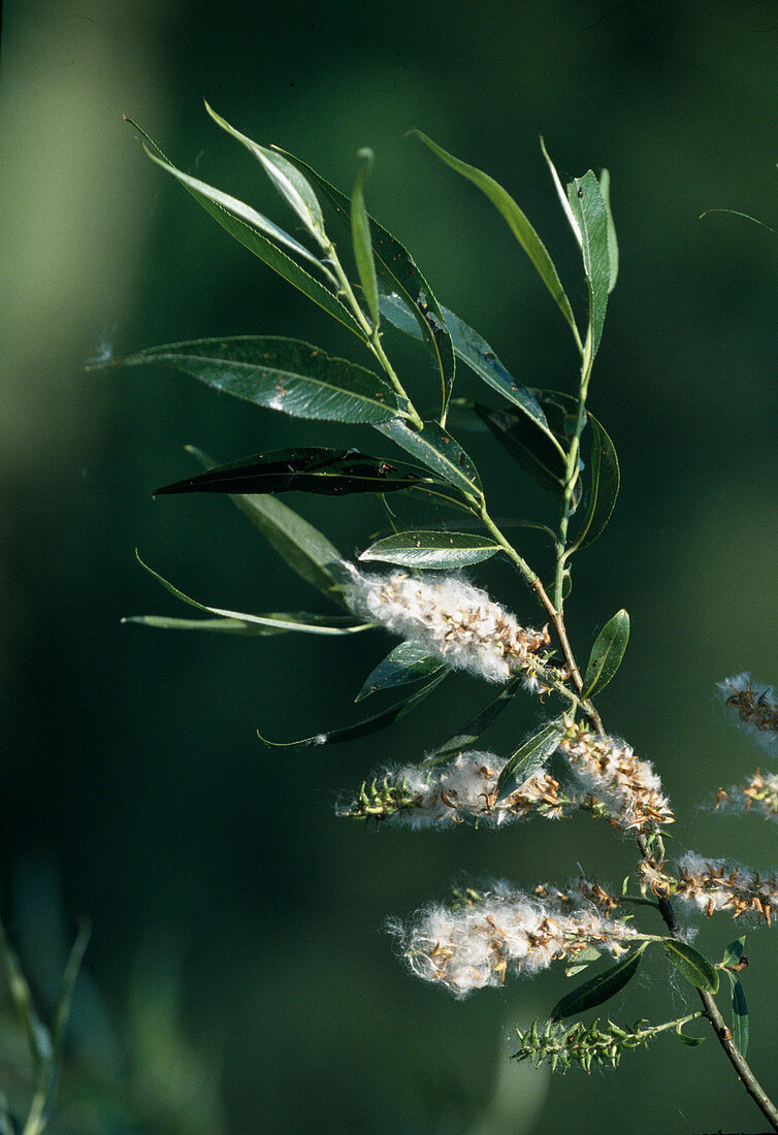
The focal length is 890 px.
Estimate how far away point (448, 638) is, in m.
0.217
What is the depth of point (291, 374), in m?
0.200
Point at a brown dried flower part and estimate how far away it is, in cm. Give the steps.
Location: (505, 939)
Endpoints: (402, 950), (629, 926)
Apparent size = sqrt((629 - 402)**2 + (950 - 926)**2) = 228 px
Physical size ~ 5.9 cm
Depth = focal length * physical size / apparent size = 890 * 5.9 / 228 = 23.0 cm
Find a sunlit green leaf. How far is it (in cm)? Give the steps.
Location: (280, 376)
Endpoints: (116, 360), (404, 406)
Apparent size = sqrt((404 - 116)**2 + (406 - 360)**2) = 292 px
Physical size ~ 6.5 cm
Depth = focal length * physical size / apparent size = 890 * 6.5 / 292 = 19.8 cm
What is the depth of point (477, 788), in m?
0.235
